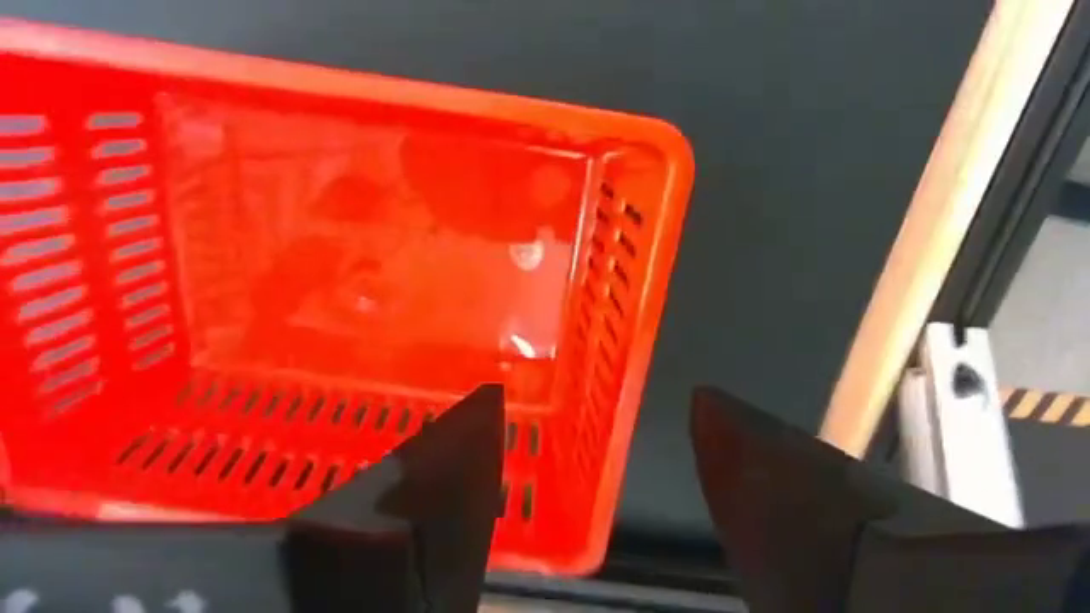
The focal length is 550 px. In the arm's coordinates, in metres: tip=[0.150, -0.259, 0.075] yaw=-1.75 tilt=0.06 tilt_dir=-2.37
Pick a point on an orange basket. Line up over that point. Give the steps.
Orange basket: at (315, 246)
Going straight down, the gripper lands at: (572, 294)
Gap right in the picture ≈ -0.078 m
Gap up in the picture ≈ 0.015 m
Picture right, in the arm's axes = (cos(yaw), sin(yaw)) = (cos(-1.75), sin(-1.75)) = (-0.178, -0.984)
Picture up, in the arm's axes = (-sin(yaw), cos(yaw)) = (0.984, -0.178)
Move = gap right × picture right + gap up × picture up = -0.078 × (-0.178, -0.984) + 0.015 × (0.984, -0.178) = (0.029, 0.074) m
Target = tip + move = (0.150, -0.259) + (0.029, 0.074) = (0.179, -0.185) m
Distance to move = √(0.029² + 0.074²) = 0.079 m
Lined up before moving (within 0.02 m)? 0.079 ≥ 0.02, so no
